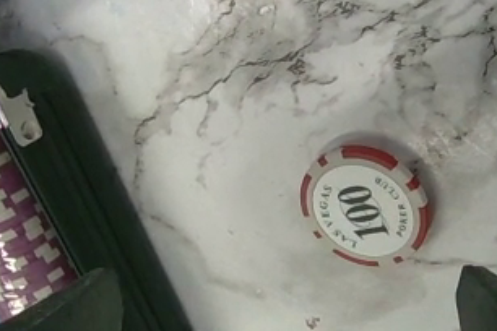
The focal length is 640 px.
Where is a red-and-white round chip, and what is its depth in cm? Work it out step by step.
Position in the image: (363, 202)
Edge pixels: (315, 162), (415, 249)
Apparent size = √((415 - 315)² + (249 - 162)²) = 133 px
Real size ≈ 3.9 cm
Distance from the camera = focal length · real size / apparent size = 640 · 3.9 / 133 = 18.8 cm
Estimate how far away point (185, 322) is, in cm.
26.3
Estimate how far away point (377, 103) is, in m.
0.177
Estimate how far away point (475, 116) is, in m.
0.167
